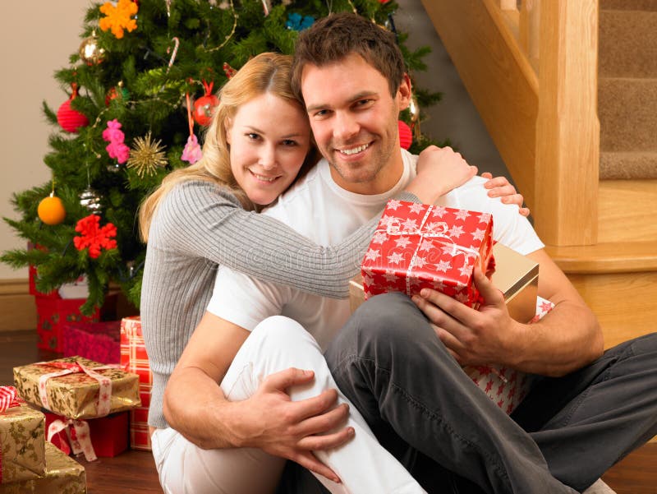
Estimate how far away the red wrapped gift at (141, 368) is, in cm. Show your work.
Edges: (130, 317), (146, 451)
Real size ≈ 33.9 cm
Apparent size = √((146 − 130)² + (451 − 317)²) = 135 px
Focal length ≈ 810 px
Distance = focal length × real size ÷ apparent size = 810 × 33.9 ÷ 135 = 203.4 cm
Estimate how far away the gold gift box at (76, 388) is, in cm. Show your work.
Edges: (19, 393), (139, 379)
Real size ≈ 29.1 cm
Apparent size = √((139 − 19)² + (393 − 379)²) = 121 px
Distance = focal length × real size ÷ apparent size = 810 × 29.1 ÷ 121 = 194.8 cm
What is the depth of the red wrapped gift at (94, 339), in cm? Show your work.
Edges: (62, 342), (120, 342)
Real size ≈ 17.2 cm
Apparent size = 120 − 62 = 58 px
Distance = focal length × real size ÷ apparent size = 810 × 17.2 ÷ 58 = 240.2 cm
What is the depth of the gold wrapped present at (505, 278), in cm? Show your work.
Edges: (350, 283), (537, 298)
Real size ≈ 30.3 cm
Apparent size = √((537 − 350)² + (298 − 283)²) = 188 px
Distance = focal length × real size ÷ apparent size = 810 × 30.3 ÷ 188 = 130.5 cm
